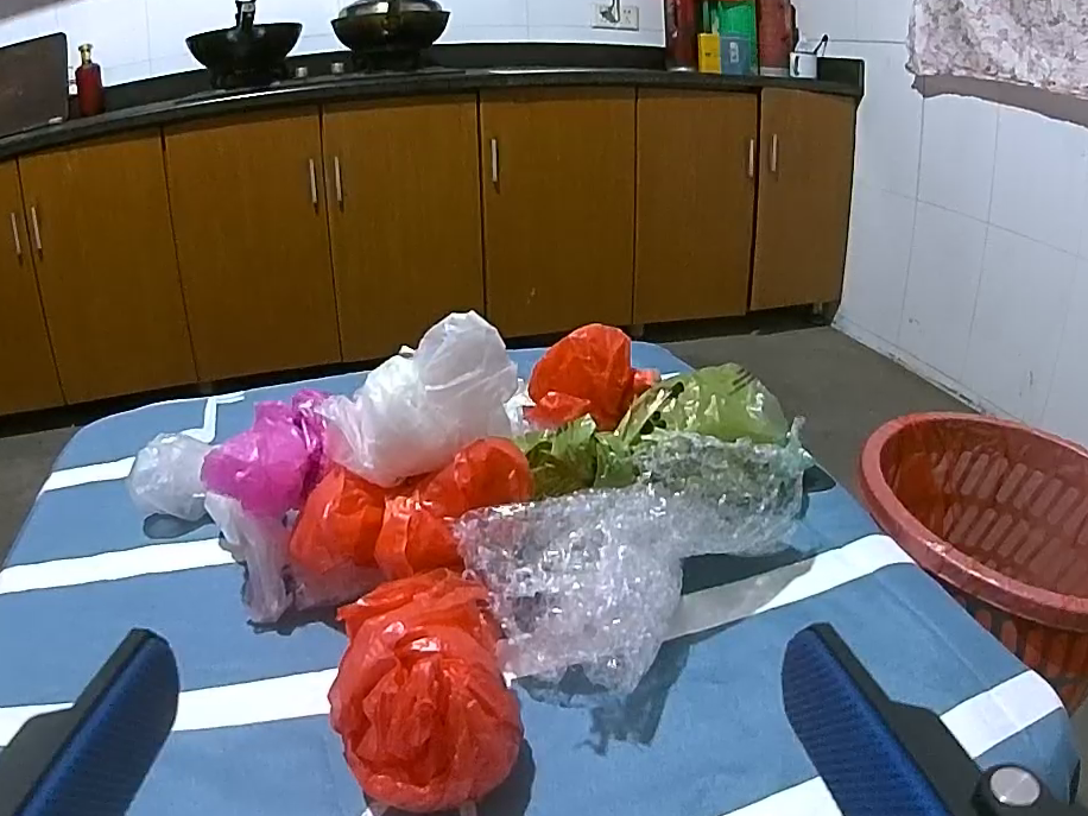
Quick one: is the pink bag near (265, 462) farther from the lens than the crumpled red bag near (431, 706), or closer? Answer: farther
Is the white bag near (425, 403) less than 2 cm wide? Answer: No.
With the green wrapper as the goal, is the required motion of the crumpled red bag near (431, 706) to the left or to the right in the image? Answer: right
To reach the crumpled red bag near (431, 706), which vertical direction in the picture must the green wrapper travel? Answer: down
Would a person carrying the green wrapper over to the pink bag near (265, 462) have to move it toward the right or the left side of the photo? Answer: left
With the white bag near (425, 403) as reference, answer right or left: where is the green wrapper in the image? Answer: right
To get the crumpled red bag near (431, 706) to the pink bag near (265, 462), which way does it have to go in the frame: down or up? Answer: up
